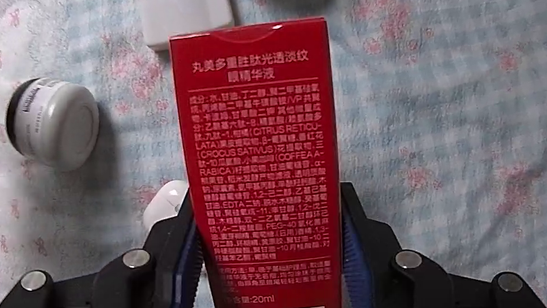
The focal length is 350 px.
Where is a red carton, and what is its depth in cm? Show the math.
Pixel: (254, 89)
Edge pixels: (191, 195), (338, 177)
Span in pixels = sqrt((338 - 191)^2 + (195 - 177)^2) = 148 px
Physical span: about 4.0 cm
Depth = focal length * physical span / span in pixels = 350 * 4.0 / 148 = 9.5 cm
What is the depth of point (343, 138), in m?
0.223
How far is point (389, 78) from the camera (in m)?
0.224
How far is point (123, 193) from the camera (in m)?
0.225
